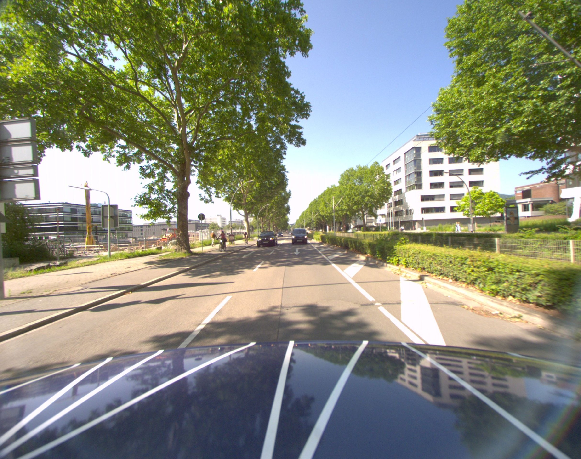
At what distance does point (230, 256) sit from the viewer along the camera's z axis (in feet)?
54.5

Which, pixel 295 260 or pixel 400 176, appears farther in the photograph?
pixel 400 176

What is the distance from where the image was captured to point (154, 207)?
14471 mm

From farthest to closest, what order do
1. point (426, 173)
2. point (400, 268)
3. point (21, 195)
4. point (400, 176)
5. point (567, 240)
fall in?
point (400, 176) > point (426, 173) > point (567, 240) > point (400, 268) > point (21, 195)

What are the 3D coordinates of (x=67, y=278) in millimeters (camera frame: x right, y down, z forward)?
(-8876, 1960, 8719)

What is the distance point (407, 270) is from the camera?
7.69 m

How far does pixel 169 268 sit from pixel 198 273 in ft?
6.43

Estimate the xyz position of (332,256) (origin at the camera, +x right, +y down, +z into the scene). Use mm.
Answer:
(2704, 1764, 14116)

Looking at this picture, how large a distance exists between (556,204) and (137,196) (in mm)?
86047

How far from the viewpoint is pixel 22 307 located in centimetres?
548

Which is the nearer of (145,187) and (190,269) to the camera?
(190,269)

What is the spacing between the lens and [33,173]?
561 cm

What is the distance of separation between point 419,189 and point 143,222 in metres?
63.4

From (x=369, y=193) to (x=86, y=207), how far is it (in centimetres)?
7517

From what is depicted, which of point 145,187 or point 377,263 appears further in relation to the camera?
point 145,187

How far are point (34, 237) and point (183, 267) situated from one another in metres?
19.0

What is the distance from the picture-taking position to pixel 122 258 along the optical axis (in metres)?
14.3

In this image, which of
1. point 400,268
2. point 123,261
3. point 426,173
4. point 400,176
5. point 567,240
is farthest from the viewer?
point 400,176

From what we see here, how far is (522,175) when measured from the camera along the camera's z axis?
20.3 m

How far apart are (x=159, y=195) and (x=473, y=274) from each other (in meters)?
15.9

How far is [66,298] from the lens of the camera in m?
6.08

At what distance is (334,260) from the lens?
12.1 m

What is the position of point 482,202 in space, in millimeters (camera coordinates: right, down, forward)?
(31447, -4413, 35479)
